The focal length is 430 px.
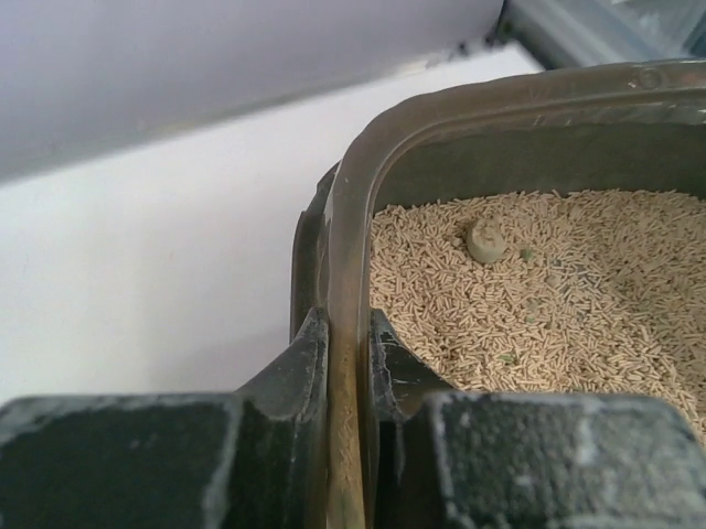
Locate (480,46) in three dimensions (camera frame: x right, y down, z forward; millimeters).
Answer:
(138, -243, 474)

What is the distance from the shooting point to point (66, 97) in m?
0.395

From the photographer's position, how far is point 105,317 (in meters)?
0.287

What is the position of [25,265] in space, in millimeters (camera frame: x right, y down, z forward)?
(-244, 0, 313)

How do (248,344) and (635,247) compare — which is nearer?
(635,247)

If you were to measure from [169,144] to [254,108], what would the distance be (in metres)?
0.085

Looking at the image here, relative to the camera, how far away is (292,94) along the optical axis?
42.0 cm

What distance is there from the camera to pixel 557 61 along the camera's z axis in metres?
0.428

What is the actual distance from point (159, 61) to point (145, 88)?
3.2cm

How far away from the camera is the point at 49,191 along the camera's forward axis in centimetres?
35.2

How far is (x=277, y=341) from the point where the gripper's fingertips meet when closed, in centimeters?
13.6

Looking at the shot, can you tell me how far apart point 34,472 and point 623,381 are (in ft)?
0.831

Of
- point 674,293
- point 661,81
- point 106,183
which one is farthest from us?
point 106,183

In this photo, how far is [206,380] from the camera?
0.262 metres

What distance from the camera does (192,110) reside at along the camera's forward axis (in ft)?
1.411

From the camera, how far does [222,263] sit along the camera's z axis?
0.307 meters

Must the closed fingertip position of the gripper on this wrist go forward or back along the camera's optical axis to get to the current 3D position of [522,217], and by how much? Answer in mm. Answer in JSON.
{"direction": "forward", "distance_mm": 93}

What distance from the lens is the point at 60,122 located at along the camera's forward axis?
40.9 cm

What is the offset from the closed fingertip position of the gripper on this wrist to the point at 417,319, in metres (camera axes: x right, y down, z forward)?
(0.035, 0.010, 0.081)

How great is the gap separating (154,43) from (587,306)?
412mm

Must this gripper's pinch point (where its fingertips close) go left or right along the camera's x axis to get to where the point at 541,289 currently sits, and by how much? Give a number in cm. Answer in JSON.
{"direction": "right", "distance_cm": 10.6}

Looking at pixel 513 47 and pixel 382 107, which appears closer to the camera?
pixel 382 107

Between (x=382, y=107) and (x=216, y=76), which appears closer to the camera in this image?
(x=382, y=107)

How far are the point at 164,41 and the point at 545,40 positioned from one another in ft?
1.232

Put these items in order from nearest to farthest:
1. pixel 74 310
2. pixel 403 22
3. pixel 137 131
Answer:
1. pixel 74 310
2. pixel 137 131
3. pixel 403 22

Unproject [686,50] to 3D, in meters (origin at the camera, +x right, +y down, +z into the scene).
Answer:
(0.329, -0.214, 0.424)

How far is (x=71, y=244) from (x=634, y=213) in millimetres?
382
